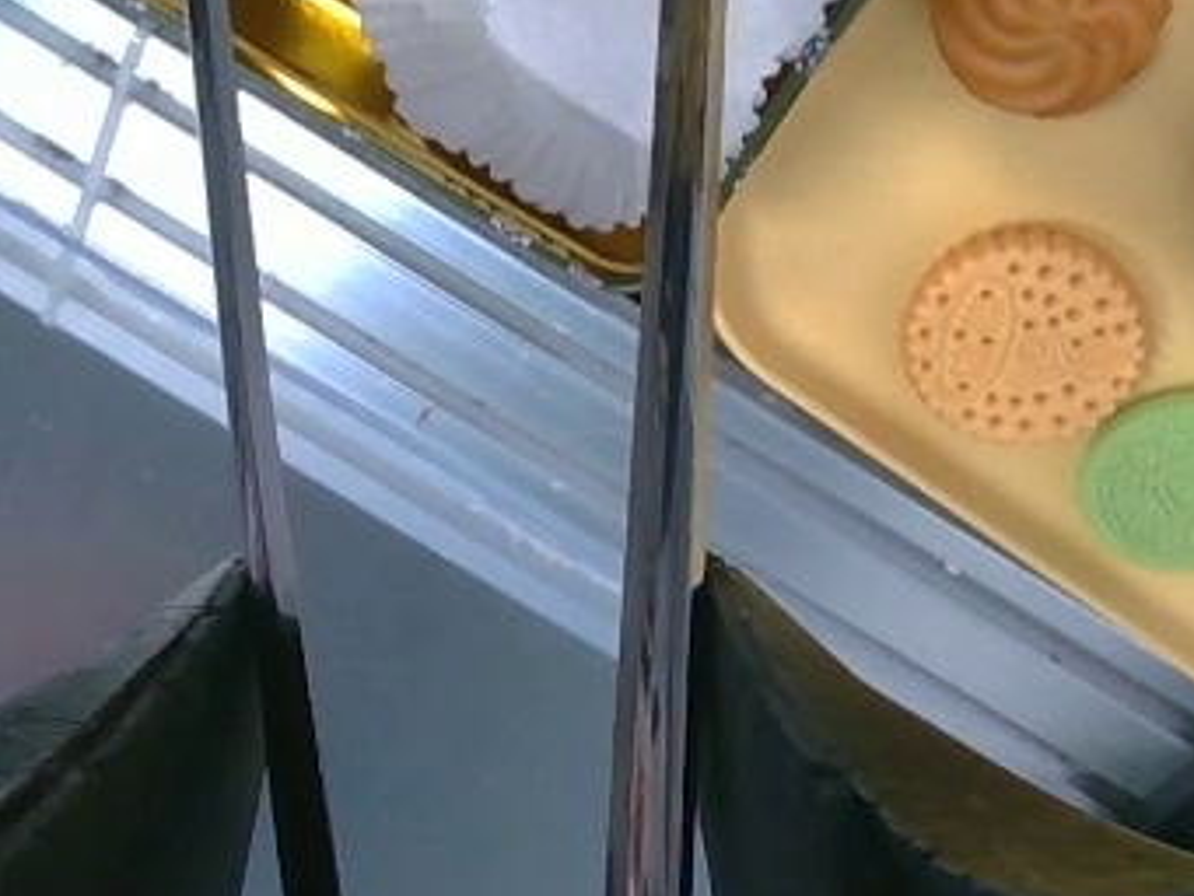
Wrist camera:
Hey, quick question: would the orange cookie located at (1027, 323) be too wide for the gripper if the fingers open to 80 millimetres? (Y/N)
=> N
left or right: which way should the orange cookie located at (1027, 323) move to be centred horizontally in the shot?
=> left
